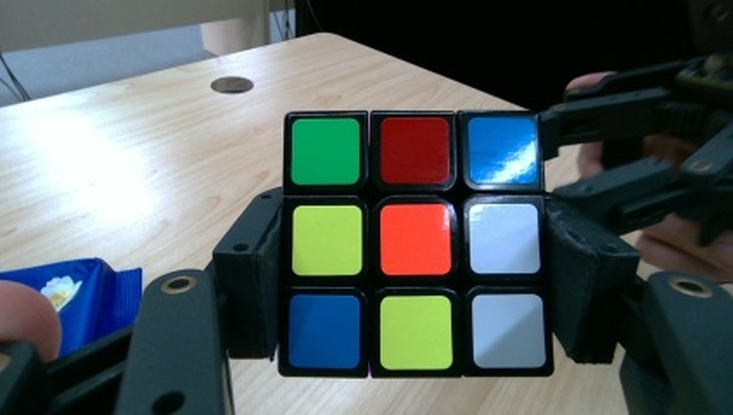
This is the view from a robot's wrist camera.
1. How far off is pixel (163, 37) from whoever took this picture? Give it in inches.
Pixel (163, 37) lies at roughly 66.5 in from the camera.
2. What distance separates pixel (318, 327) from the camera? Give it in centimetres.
Pixel (318, 327) sits 8.4 cm from the camera.
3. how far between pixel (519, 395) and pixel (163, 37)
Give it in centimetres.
The distance from pixel (519, 395) to pixel (163, 37) is 199.6 cm.
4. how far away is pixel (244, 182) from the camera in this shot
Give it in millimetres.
From the lens, pixel (244, 182) is about 315 mm away.
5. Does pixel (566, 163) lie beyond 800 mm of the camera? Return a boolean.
False
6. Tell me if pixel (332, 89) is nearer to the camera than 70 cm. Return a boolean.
True
